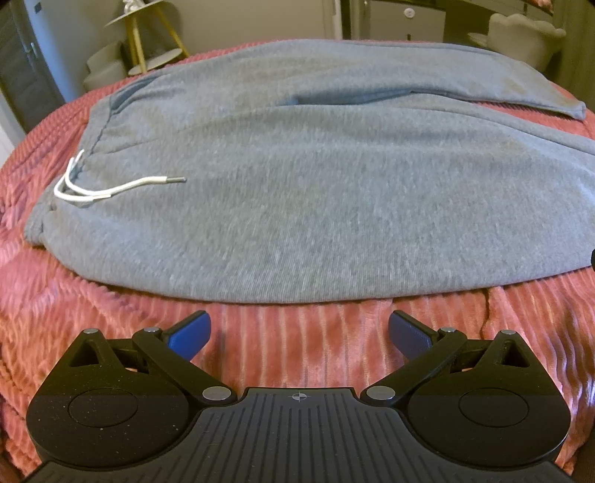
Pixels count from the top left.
[request] Any idea how far the spot at <394, 165> is from the spot at <272, 20>?
A: 1.135 metres
B: 1.797 metres
[reply] B: 1.797 metres
[request] How much more distant from the viewpoint is the spot at <409, 125> than the spot at <217, 270>?
A: 0.071 metres
B: 0.133 metres
C: 0.038 metres
D: 0.250 metres
[reply] C: 0.038 metres
[request] How far is the spot at <248, 173> away from the spot at <217, 270>?
A: 0.049 metres
B: 0.197 metres
C: 0.024 metres
D: 0.098 metres
[reply] D: 0.098 metres
[request] What's the camera's distance to the spot at <248, 173>?
A: 0.252 metres
B: 0.539 metres
[reply] A: 0.252 metres
[request] Give the 3D distance separating the spot at <394, 218> and the spot at <182, 308>.
A: 0.185 metres
B: 0.366 metres
[reply] A: 0.185 metres
[request] The spot at <272, 20> or the spot at <394, 218>: which one is farther away from the camera?
A: the spot at <272, 20>
B: the spot at <394, 218>
[reply] A: the spot at <272, 20>
[request] depth check: the spot at <394, 165> beyond the spot at <182, 308>?
A: No
B: Yes
[reply] B: Yes
